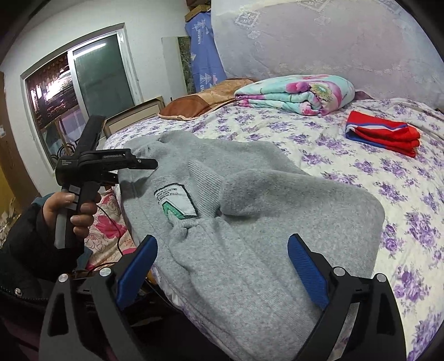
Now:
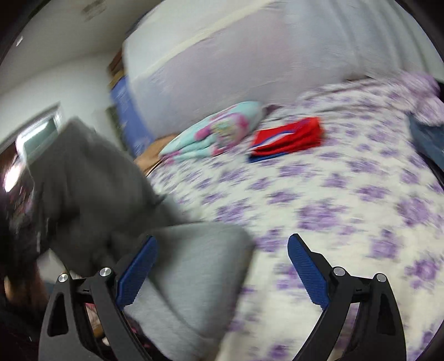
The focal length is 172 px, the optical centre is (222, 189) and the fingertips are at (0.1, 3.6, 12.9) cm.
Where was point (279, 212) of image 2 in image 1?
[391, 207]
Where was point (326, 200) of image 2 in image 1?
[426, 217]
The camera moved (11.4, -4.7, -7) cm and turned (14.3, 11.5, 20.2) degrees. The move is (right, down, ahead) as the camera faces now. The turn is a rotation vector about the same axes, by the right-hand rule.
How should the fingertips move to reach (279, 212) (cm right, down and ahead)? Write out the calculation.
Same point in image 1: (391, 207)
Lens distortion: too large to triangulate
Estimated depth ~ 26.4 cm
Right of the camera ~ 9.2 cm
Down from the camera ~ 3.7 cm
From the fingertips = (right, down, depth) - fingertips = (9.2, 3.7, 26.4) - (0.1, 3.6, 12.9) = (9.1, 0.1, 13.5) cm
Between the fingers? no
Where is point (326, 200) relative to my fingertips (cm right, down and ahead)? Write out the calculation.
Same point in image 1: (426, 217)
Lens distortion: too large to triangulate
Estimated depth ~ 23.2 cm
Right of the camera ~ 16.2 cm
Down from the camera ~ 1.8 cm
From the fingertips = (right, down, depth) - fingertips = (16.2, 1.8, 23.2) - (0.1, 3.6, 12.9) = (16.1, -1.8, 10.3) cm
Between the fingers? no
